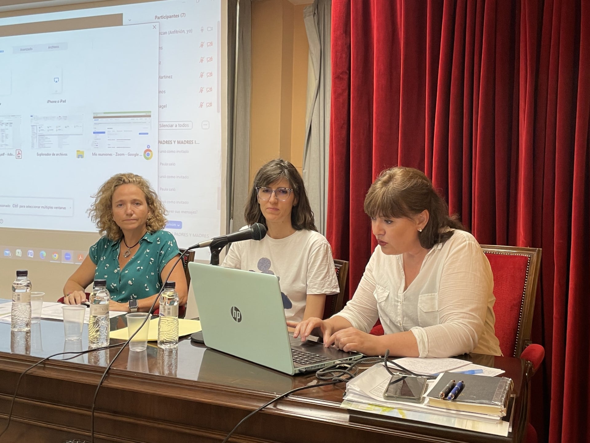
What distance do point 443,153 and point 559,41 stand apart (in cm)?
61

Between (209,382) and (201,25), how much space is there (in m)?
2.38

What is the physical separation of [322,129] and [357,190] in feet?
2.87

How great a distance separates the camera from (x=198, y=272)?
141cm

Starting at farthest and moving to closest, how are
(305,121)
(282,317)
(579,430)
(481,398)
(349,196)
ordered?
(305,121)
(349,196)
(579,430)
(282,317)
(481,398)

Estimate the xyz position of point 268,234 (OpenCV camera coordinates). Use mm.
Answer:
(-109, 54, 2297)

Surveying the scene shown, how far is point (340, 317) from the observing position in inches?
67.3

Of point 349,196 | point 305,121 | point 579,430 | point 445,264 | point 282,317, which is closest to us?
point 282,317

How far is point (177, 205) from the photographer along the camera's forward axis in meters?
3.22

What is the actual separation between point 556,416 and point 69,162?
289 cm

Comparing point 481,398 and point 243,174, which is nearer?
point 481,398

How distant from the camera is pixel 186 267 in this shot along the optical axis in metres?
2.40

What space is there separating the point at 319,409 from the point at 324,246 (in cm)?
117

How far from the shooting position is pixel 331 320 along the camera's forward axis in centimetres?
166

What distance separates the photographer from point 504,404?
1014 mm

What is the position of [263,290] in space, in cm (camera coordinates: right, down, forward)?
(-7, 15, 123)

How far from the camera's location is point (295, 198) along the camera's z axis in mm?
2268

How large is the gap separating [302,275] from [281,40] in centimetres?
184

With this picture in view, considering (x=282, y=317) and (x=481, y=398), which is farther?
(x=282, y=317)

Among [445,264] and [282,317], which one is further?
[445,264]

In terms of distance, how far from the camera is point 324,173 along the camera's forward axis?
3432 mm

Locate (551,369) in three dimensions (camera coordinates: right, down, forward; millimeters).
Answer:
(1023, 588, 2254)

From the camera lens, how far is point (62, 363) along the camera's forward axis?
1.33 m
